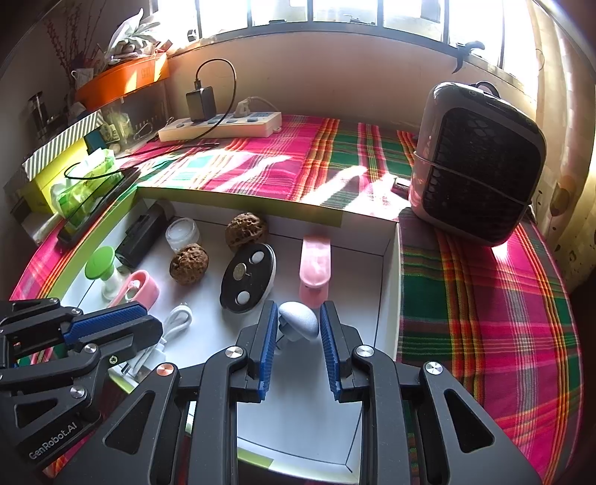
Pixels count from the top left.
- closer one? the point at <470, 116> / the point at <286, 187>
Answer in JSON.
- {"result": "point at <470, 116>"}
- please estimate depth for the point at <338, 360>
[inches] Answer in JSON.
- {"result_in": 2.9}
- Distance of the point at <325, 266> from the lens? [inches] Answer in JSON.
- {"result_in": 5.1}
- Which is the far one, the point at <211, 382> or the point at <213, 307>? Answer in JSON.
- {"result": "point at <213, 307>"}
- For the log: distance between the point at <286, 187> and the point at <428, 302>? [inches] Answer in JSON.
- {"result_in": 6.7}
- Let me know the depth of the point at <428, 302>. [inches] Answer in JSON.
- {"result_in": 5.4}
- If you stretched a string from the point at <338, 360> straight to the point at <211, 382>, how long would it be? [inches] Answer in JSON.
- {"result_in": 1.7}
